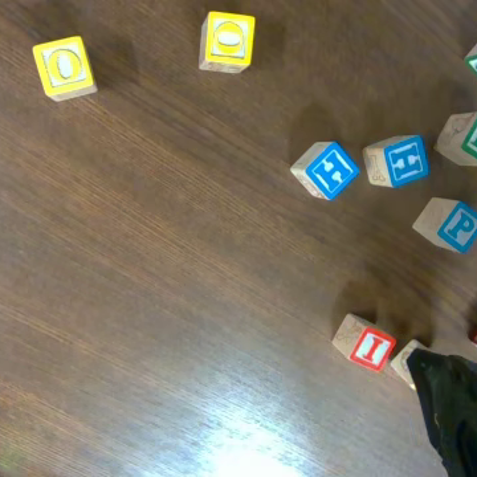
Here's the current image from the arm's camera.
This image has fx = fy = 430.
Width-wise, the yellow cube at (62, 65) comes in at 3.0 centimetres.
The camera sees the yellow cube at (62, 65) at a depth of 26.3 centimetres.
